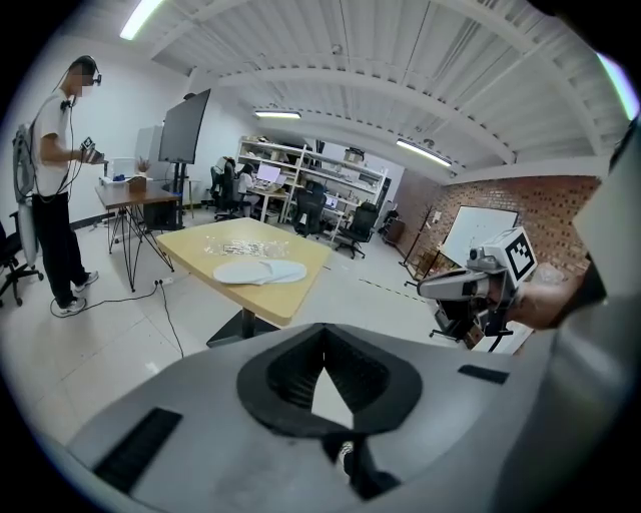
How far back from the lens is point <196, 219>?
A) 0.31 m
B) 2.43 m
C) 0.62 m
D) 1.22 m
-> B) 2.43 m
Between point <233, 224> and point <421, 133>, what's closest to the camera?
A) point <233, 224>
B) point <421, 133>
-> A) point <233, 224>
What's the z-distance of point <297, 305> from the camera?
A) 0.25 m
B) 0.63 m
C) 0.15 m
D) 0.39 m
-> D) 0.39 m
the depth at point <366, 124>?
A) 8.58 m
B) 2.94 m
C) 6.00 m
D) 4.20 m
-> B) 2.94 m
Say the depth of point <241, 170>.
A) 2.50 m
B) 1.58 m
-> A) 2.50 m
